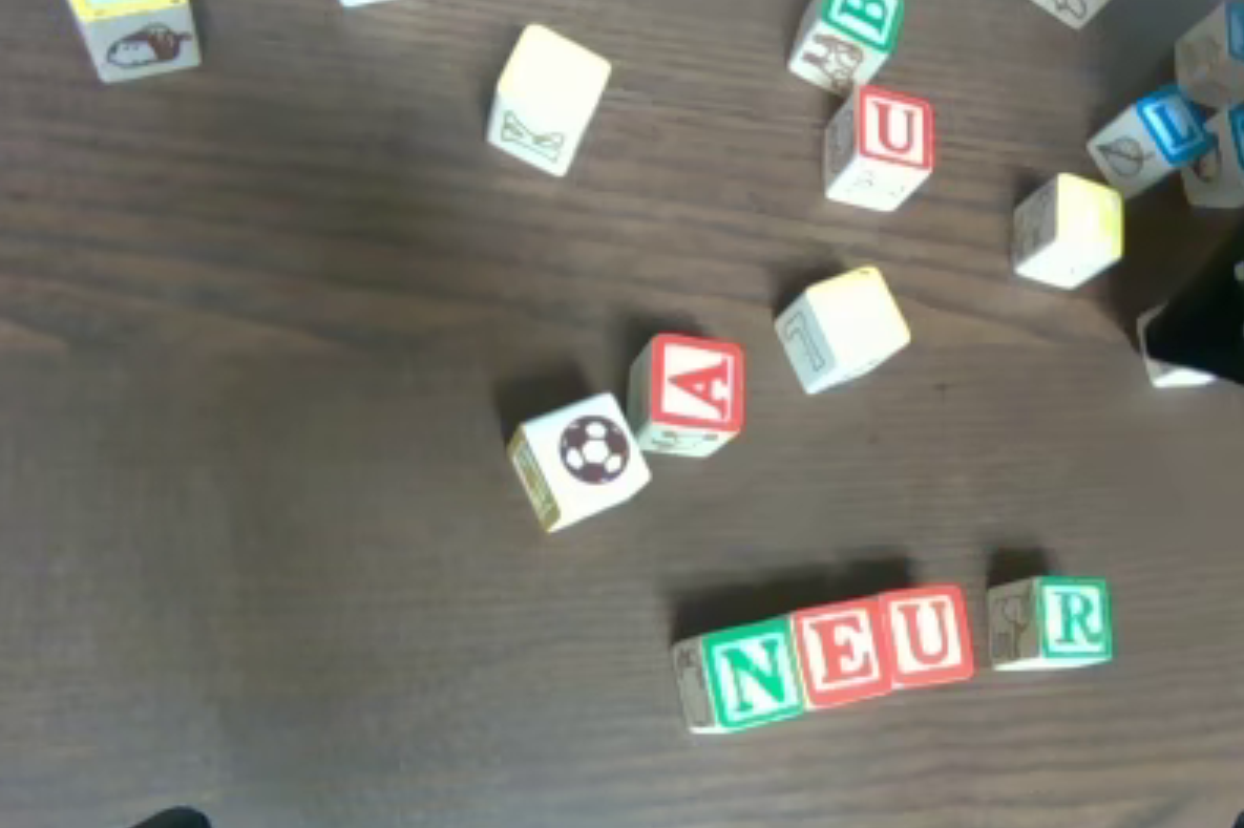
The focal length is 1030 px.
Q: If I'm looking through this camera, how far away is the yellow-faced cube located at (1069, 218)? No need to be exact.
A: 38 cm
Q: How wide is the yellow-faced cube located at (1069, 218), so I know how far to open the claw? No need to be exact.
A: 4 cm
